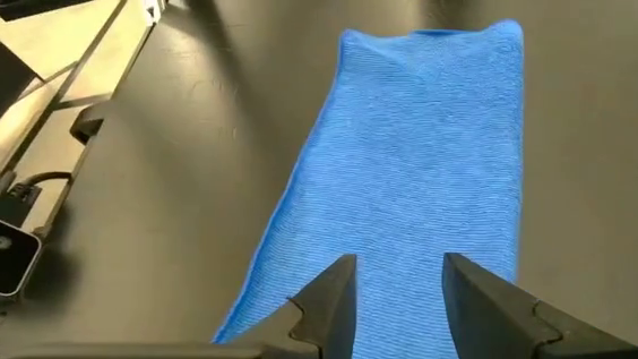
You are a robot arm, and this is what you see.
**Find the distance between the strip seen at [419, 170] and the camera. Report lengths in inches. Number only.**
8.7

**hmm, the strip seen at [419, 170]... left of my hand or right?**
right

